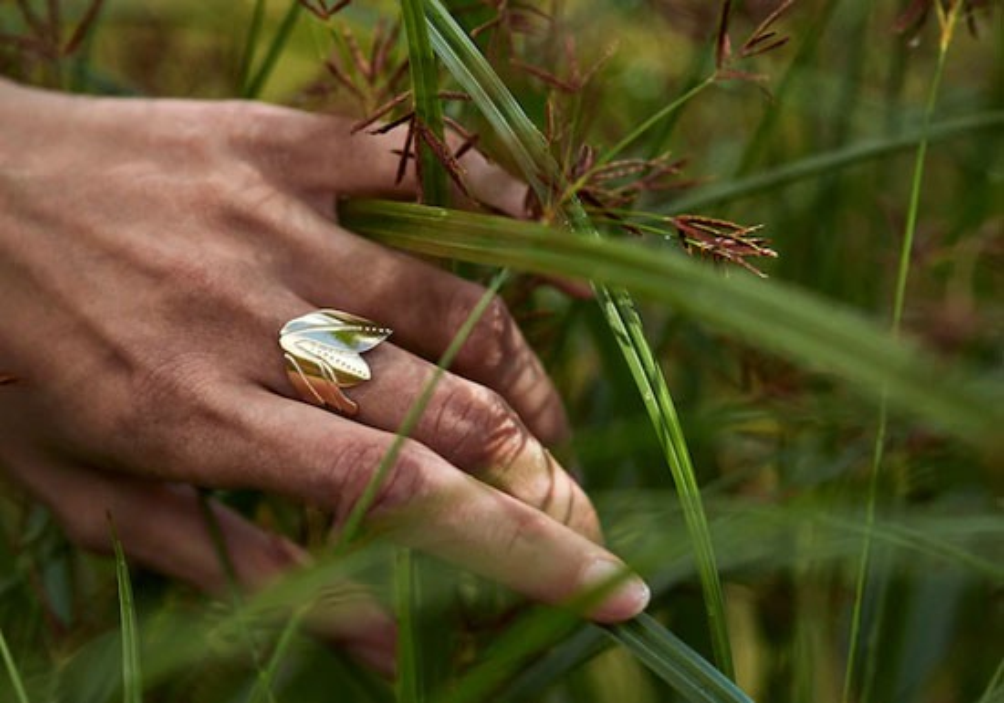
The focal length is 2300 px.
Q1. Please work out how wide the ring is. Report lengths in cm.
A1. About 1.8 cm.

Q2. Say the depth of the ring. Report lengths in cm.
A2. About 42.6 cm.

